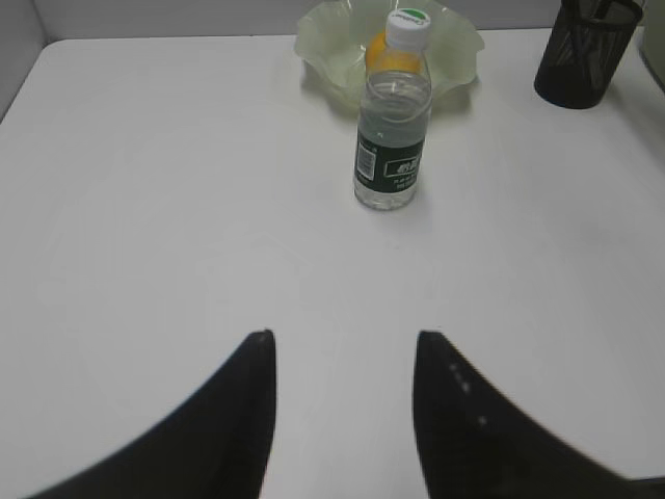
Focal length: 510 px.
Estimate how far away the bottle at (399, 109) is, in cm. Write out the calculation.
Actual size ~ 5.5 cm
Opposite edges: (360, 105), (429, 112)
Size in pixels = sqrt((429 - 360)**2 + (112 - 105)**2) = 69 px
Distance = focal length * actual size / size in pixels = 510 * 5.5 / 69 = 40.7 cm
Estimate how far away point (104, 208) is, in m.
0.47
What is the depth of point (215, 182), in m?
0.49
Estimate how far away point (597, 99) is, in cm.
58.2
